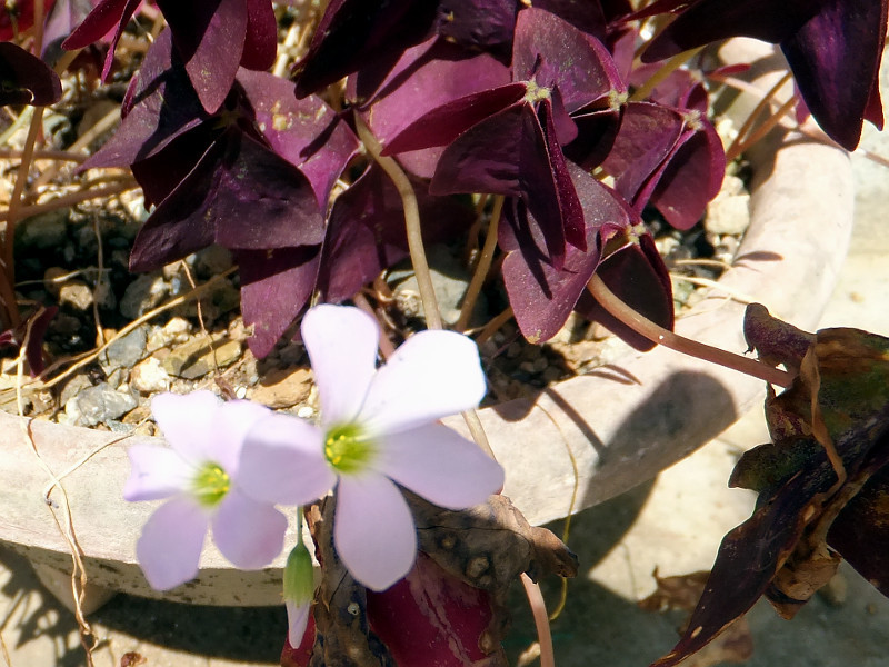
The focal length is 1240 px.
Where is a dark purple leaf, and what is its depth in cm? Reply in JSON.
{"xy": [232, 207], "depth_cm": 20.7}
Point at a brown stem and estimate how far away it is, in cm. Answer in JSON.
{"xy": [682, 340], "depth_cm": 19.0}
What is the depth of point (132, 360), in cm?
24.8
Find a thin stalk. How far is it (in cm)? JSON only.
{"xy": [418, 257], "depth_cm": 20.1}
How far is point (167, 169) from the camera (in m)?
0.210
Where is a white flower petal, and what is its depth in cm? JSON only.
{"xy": [440, 466], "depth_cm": 13.6}
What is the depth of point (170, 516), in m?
0.142
